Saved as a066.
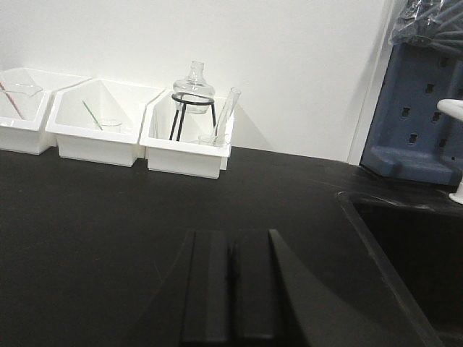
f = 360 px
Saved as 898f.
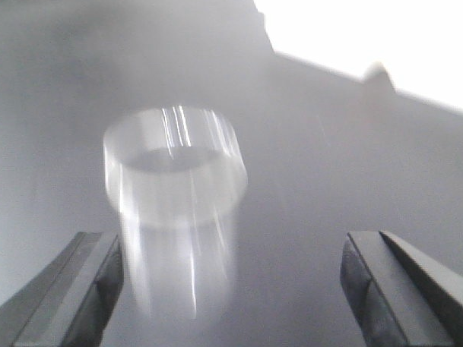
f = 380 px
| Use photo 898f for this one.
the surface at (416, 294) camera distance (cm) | 8 |
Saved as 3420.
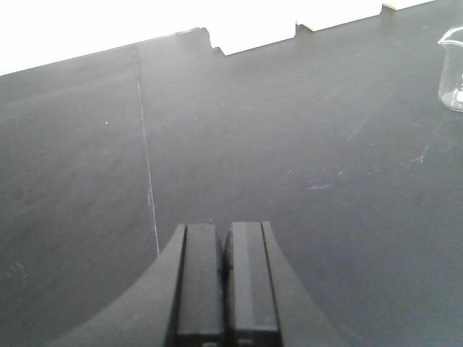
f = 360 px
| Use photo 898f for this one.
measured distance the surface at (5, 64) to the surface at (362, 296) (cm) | 48 |
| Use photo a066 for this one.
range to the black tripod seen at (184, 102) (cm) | 66 |
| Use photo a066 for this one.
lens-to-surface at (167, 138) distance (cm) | 74 |
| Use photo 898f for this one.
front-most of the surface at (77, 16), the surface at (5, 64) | surface at (5, 64) |
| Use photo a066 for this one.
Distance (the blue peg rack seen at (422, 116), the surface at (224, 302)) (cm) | 87 |
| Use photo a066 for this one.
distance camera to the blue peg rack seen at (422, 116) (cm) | 82 |
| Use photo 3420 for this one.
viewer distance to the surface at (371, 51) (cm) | 52 |
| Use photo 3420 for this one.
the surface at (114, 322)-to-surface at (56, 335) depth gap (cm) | 17 |
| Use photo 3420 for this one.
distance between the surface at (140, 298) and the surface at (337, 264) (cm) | 21 |
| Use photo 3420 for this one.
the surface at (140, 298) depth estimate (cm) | 8 |
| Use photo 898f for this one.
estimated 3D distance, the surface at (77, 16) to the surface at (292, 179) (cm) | 52 |
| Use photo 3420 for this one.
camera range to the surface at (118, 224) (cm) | 33 |
